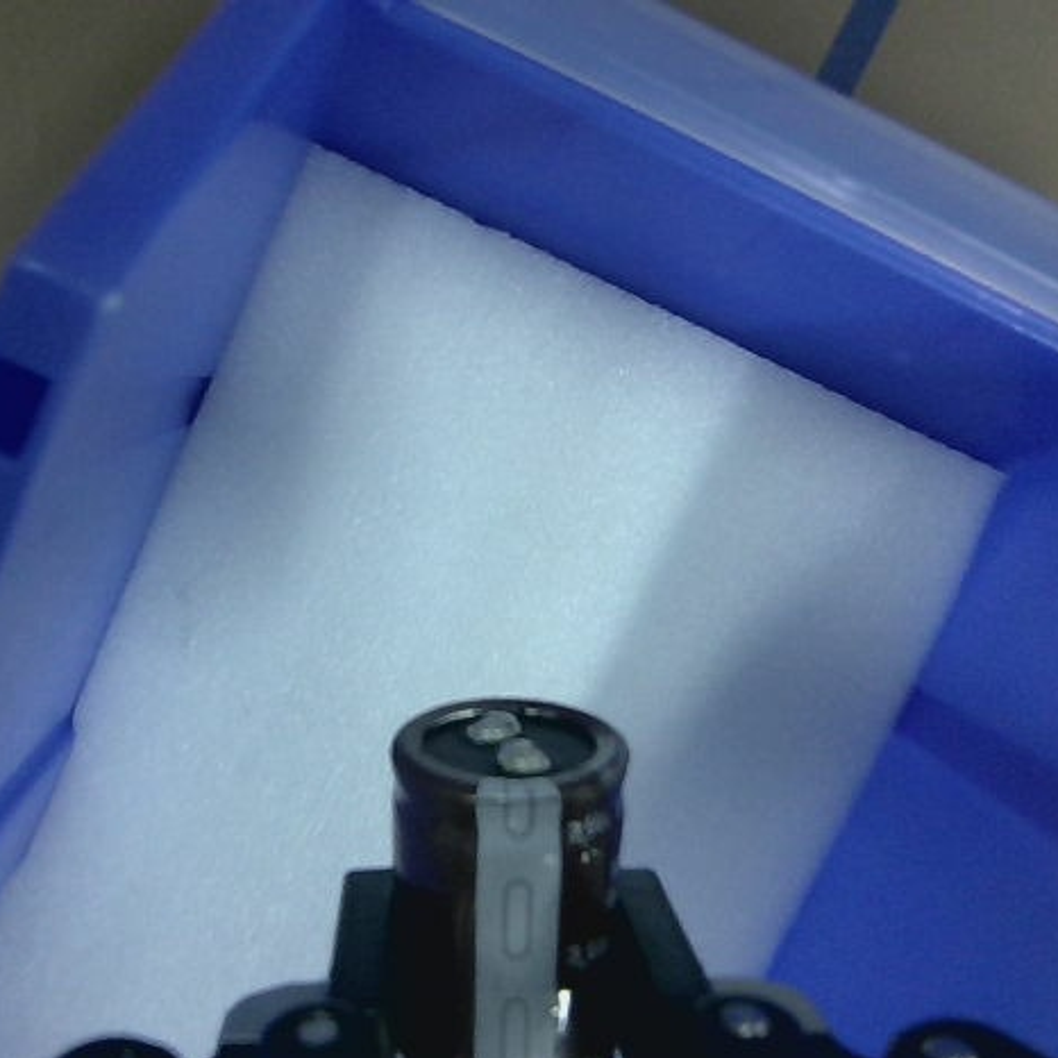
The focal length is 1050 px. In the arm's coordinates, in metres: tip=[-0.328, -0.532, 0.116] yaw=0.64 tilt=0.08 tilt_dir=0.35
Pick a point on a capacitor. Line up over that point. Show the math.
Capacitor: at (509, 784)
Where the gripper would land: (500, 932)
Offset right in the picture ≈ -0.003 m
Offset up in the picture ≈ 0.032 m
Picture right, in the arm's axes = (cos(yaw), sin(yaw)) = (cos(0.64), sin(0.64)) = (0.802, 0.597)
Picture up, in the arm's axes = (-sin(yaw), cos(yaw)) = (-0.597, 0.802)
Move = offset right · picture right + offset up · picture up = -0.003 · (0.802, 0.597) + 0.032 · (-0.597, 0.802) = (-0.022, 0.024) m
Goal = tip + move = (-0.328, -0.532) + (-0.022, 0.024) = (-0.350, -0.508) m
Distance to move = √((-0.022)² + 0.024²) = 0.033 m
Already lined up (within 0.02 m)? 0.033 ≥ 0.02, so no
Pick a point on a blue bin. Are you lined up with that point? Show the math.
Blue bin: at (605, 130)
Where the gripper would land: (500, 932)
Offset right in the picture ≈ 0.030 m
Offset up in the picture ≈ 0.132 m
Picture right, in the arm's axes = (cos(yaw), sin(yaw)) = (cos(0.64), sin(0.64)) = (0.802, 0.597)
Picture up, in the arm's axes = (-sin(yaw), cos(yaw)) = (-0.597, 0.802)
Move = offset right · picture right + offset up · picture up = 0.030 · (0.802, 0.597) + 0.132 · (-0.597, 0.802) = (-0.055, 0.124) m
Goal = tip + move = (-0.328, -0.532) + (-0.055, 0.124) = (-0.383, -0.408) m
Distance to move = √((-0.055)² + 0.124²) = 0.136 m
Lined up (within 0.02 m)? 0.136 ≥ 0.02, so no
